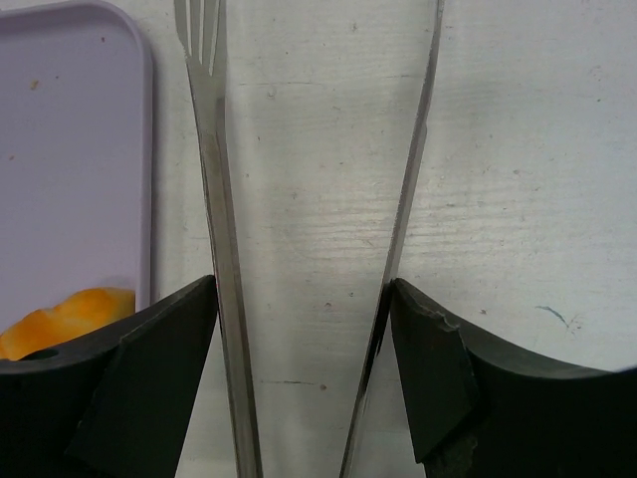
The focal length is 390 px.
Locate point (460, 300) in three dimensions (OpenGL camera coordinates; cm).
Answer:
(5.8, -2.2, -15.8)

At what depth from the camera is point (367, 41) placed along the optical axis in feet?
0.567

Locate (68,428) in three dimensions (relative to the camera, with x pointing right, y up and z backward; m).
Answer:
(-0.041, -0.030, -0.063)

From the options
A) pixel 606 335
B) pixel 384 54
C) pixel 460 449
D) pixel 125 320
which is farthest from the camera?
pixel 384 54

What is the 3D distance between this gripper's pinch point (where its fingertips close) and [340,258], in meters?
0.026

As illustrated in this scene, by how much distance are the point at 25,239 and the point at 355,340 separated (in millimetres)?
170

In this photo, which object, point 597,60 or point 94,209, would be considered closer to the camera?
point 597,60

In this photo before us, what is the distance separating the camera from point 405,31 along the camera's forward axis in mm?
170

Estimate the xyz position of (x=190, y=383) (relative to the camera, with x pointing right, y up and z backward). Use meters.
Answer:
(-0.040, -0.044, -0.122)

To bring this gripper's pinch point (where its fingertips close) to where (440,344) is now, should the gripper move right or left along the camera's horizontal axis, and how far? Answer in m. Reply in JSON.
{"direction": "right", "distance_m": 0.035}

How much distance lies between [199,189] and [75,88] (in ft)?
0.283

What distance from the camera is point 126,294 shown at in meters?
0.174

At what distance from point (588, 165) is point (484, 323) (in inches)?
2.96

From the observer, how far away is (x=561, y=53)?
6.25 inches

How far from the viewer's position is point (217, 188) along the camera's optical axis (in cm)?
17.7

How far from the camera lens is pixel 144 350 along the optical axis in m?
0.090

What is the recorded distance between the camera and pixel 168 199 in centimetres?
18.3

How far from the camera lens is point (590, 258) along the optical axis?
151mm

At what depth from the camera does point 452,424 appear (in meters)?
0.084

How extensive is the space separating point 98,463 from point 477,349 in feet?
0.261

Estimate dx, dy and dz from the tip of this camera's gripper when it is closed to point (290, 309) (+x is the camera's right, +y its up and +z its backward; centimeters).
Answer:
(-0.6, -1.1, -2.0)

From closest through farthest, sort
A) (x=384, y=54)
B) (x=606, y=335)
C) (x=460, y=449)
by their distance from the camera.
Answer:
(x=460, y=449), (x=606, y=335), (x=384, y=54)

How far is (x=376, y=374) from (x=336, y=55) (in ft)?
0.462

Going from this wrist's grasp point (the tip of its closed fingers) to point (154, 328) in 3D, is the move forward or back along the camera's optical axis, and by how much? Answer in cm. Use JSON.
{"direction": "back", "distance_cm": 5.4}

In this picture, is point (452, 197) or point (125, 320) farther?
point (452, 197)

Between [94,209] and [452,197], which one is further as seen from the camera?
[94,209]

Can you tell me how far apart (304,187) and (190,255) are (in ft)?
0.199
